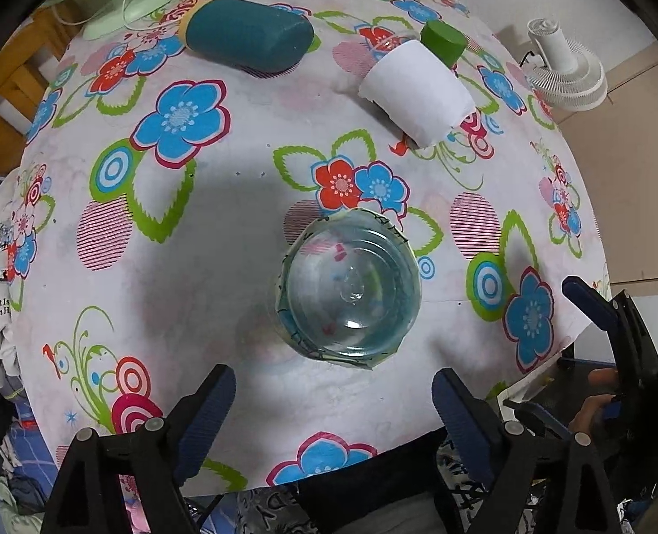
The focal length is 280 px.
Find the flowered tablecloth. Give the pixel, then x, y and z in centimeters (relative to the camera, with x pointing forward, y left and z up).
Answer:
[185, 303], at (15.6, 9.1, -2.1)

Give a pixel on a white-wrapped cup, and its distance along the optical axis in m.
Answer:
[418,97], 0.154 m

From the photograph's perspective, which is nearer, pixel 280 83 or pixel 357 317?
pixel 357 317

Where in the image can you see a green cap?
[443, 41]

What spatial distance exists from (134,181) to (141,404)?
160mm

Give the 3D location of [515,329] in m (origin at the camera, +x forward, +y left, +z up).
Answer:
(0.196, -0.163, -0.051)

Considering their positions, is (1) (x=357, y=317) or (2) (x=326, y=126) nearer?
(1) (x=357, y=317)

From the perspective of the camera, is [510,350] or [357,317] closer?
[357,317]

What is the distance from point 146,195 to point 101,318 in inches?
3.65

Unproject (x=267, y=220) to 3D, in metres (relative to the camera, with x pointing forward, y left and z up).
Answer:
(0.173, 0.039, 0.030)

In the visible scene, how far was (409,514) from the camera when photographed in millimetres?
250

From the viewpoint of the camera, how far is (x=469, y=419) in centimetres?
7.3

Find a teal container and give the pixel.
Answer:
(248,34)

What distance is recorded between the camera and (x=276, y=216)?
6.88 inches

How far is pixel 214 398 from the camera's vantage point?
0.089m

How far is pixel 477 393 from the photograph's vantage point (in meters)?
0.181

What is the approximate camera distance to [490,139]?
224 mm

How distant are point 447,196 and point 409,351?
4.88 inches

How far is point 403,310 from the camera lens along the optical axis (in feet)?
0.356

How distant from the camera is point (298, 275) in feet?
0.340

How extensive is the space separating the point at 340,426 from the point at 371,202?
15.4 cm
